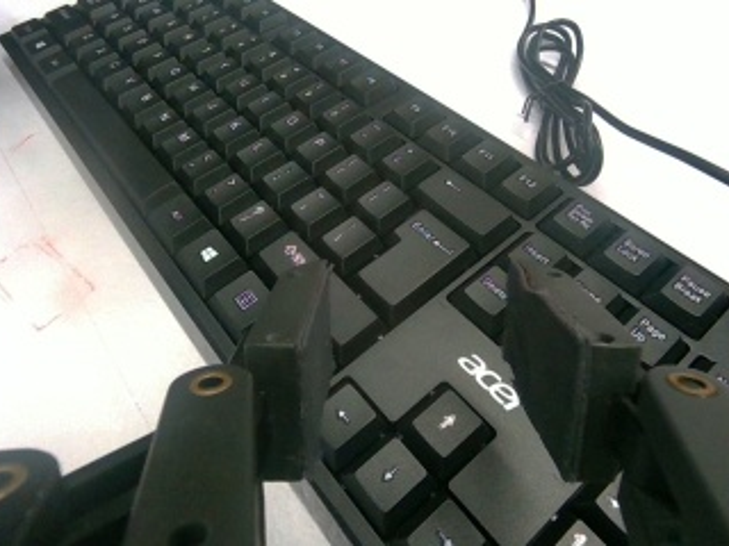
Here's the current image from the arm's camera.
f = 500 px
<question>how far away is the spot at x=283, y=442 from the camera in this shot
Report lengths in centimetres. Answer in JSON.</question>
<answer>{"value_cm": 7.6}</answer>
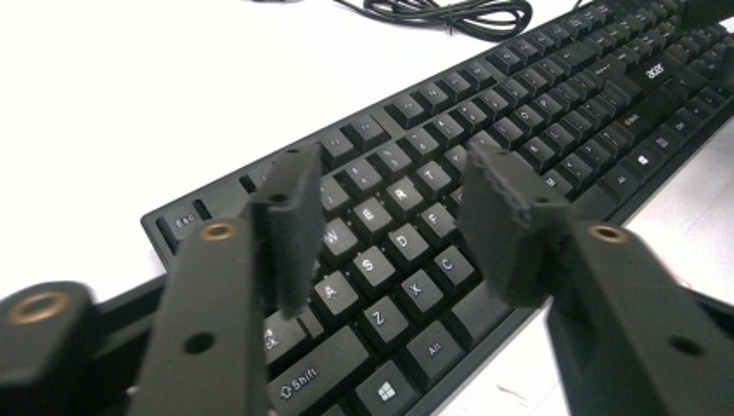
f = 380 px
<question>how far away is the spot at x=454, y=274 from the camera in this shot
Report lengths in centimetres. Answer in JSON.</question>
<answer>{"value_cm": 15.5}</answer>
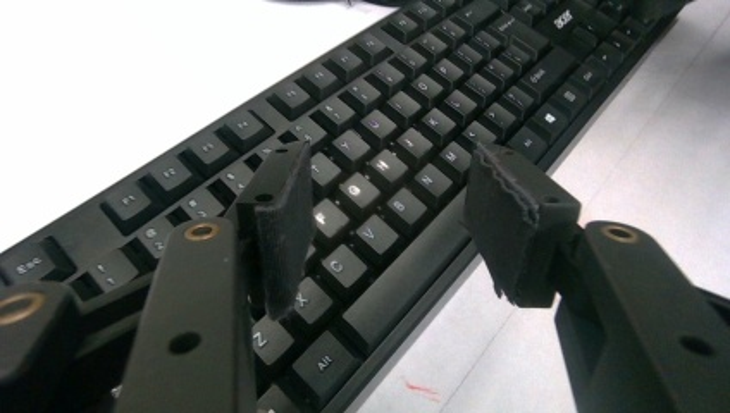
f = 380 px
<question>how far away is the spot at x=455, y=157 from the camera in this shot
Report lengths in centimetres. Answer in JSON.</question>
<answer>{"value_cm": 17.5}</answer>
